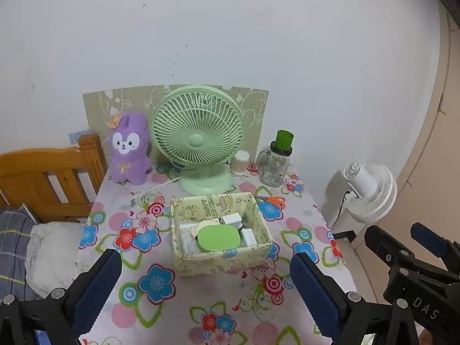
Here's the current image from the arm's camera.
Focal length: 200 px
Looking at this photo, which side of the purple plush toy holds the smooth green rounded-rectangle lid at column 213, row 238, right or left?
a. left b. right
b

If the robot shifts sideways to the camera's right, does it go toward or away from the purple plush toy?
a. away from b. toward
a

